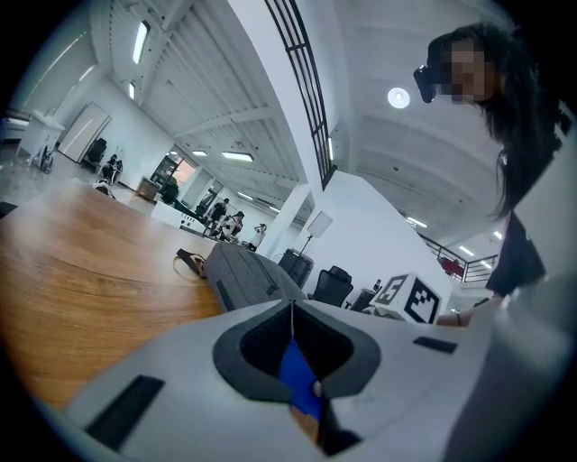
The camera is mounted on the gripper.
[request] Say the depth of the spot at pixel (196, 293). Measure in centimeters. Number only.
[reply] 30
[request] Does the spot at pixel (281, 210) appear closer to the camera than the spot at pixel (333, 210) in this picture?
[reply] Yes.
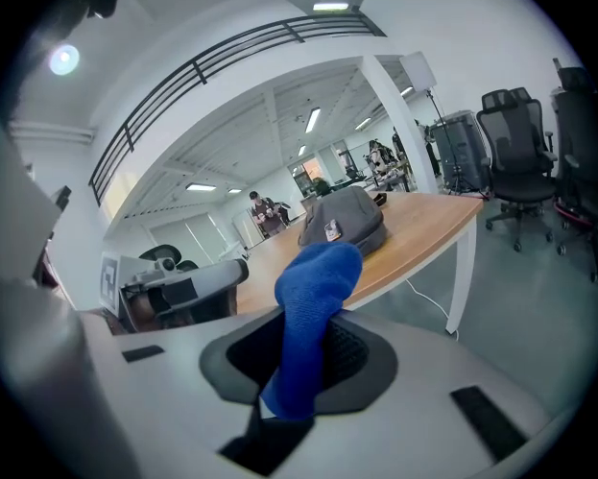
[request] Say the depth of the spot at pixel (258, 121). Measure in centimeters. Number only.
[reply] 239
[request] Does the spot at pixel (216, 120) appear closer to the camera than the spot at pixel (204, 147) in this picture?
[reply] Yes.
